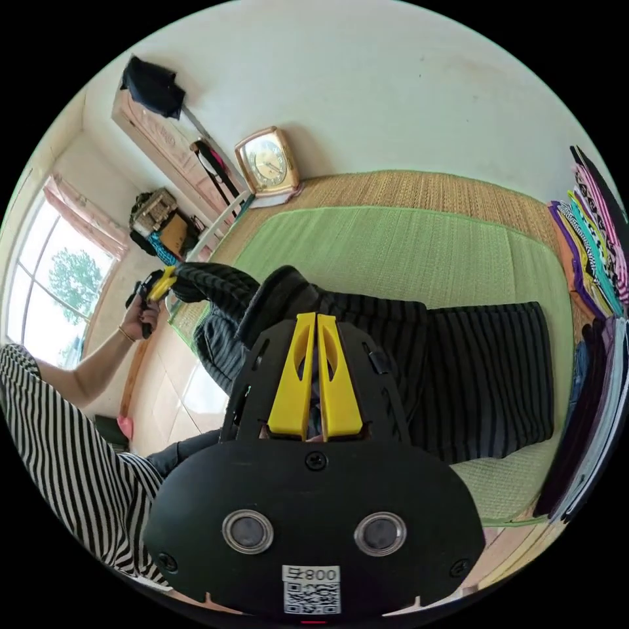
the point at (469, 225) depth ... 33 cm.
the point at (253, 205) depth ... 82 cm.
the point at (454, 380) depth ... 24 cm.
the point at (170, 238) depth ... 150 cm.
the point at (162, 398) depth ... 140 cm.
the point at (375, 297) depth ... 34 cm.
